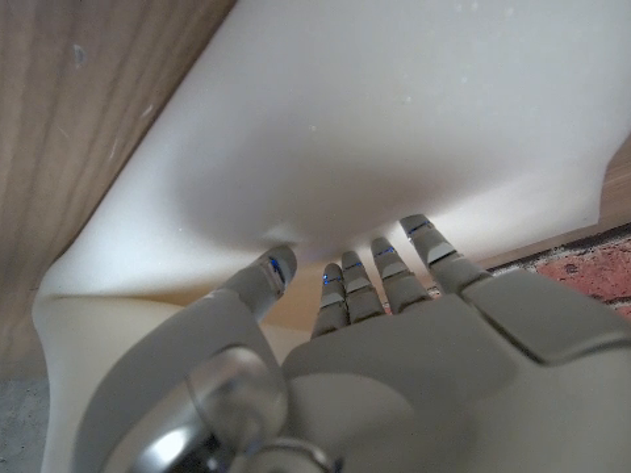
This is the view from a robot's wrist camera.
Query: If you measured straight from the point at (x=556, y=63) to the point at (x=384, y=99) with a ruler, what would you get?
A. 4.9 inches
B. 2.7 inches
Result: B
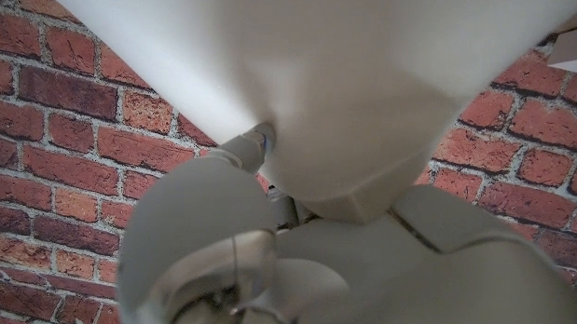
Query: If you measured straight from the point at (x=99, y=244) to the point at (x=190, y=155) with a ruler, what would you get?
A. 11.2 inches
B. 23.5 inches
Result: A
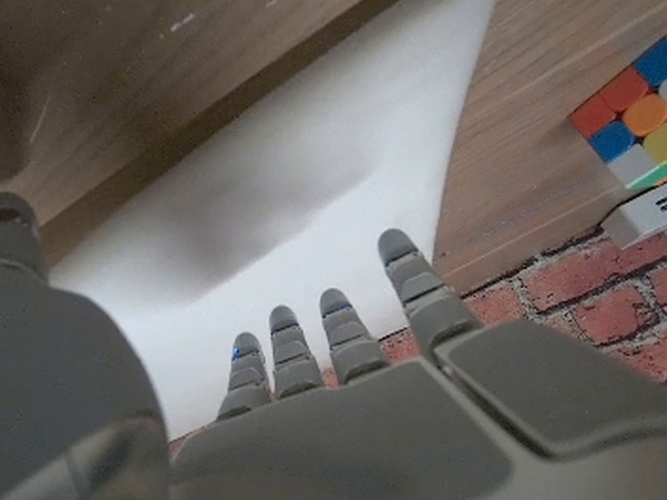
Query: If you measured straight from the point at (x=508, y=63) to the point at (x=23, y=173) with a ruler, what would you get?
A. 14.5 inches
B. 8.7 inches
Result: B
